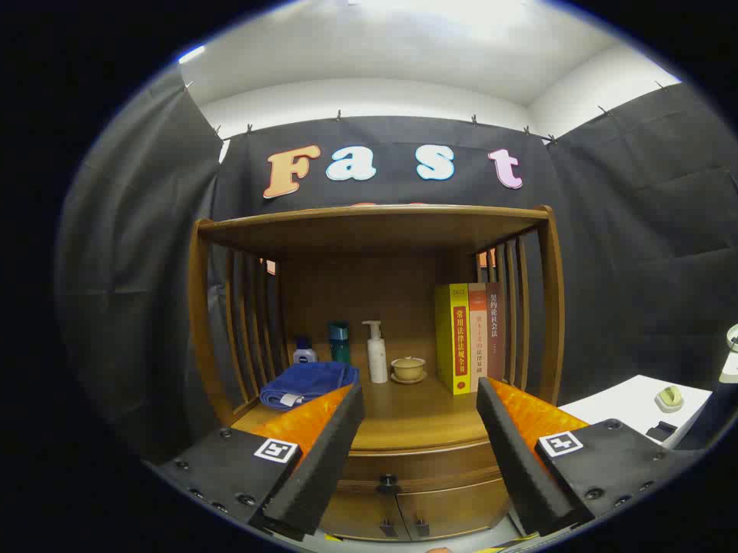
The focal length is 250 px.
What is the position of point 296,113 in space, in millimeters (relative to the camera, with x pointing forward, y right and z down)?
(1192, -519, -1152)

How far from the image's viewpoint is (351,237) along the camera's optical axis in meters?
0.463

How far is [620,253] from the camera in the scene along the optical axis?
701mm

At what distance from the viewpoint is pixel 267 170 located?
111.0cm

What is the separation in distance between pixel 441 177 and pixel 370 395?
3.553 feet

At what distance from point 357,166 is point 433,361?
1.025 m

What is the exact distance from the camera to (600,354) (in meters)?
0.748

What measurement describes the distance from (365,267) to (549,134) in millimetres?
1588

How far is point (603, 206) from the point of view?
0.776 m

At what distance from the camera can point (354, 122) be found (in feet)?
3.769

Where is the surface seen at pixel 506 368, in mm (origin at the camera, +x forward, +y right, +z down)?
(453, 291, 231)

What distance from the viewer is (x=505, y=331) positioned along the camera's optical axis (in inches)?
18.42

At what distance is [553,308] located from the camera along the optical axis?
286 millimetres

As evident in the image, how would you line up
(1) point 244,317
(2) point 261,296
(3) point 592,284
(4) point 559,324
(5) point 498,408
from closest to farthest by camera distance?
1. (5) point 498,408
2. (4) point 559,324
3. (1) point 244,317
4. (2) point 261,296
5. (3) point 592,284

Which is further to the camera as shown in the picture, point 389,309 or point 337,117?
point 337,117

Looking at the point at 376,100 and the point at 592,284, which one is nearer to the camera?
the point at 592,284

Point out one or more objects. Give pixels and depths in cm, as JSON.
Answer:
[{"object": "closed drawer", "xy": [410, 467], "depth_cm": 26.5}]

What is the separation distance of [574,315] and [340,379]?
3.415ft
